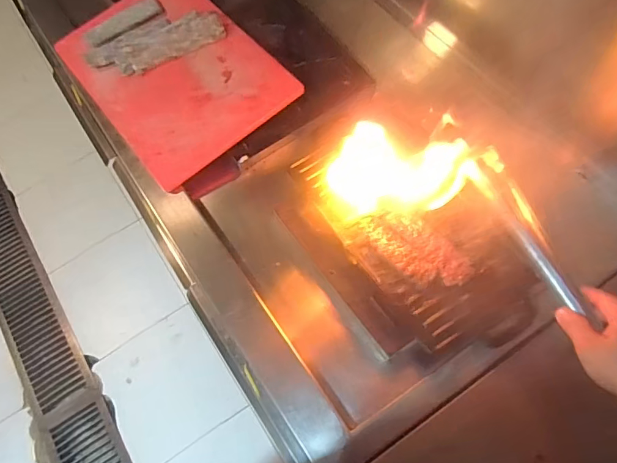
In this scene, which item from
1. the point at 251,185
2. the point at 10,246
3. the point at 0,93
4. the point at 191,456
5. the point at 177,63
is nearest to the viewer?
the point at 251,185

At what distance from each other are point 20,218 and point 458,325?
5.552ft

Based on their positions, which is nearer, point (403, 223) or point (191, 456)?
point (403, 223)

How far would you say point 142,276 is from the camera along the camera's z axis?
1456 millimetres

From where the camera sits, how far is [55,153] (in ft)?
5.997

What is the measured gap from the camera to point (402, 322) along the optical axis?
61.5 cm

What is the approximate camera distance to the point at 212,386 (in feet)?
4.592

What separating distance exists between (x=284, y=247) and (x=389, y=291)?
0.189 meters

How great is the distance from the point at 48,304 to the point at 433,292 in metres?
1.441

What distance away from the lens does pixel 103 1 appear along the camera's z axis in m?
1.026

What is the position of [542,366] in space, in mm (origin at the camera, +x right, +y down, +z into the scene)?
(385, 224, 720)

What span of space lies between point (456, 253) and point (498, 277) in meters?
0.065

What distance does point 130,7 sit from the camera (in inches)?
36.01

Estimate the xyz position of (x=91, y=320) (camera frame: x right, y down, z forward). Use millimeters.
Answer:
(-711, 293, 1406)

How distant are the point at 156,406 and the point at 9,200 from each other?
1.026 metres

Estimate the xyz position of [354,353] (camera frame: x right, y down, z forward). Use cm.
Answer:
(6.8, 18.0, 63.6)

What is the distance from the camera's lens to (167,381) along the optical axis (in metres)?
1.375

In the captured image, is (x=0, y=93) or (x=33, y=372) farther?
(x=0, y=93)

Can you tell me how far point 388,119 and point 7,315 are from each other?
143.0 centimetres

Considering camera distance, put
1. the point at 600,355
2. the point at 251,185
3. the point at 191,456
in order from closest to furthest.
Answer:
1. the point at 600,355
2. the point at 251,185
3. the point at 191,456

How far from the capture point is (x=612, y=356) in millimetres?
460

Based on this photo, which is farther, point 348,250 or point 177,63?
point 177,63

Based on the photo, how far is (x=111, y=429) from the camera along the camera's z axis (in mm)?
1276
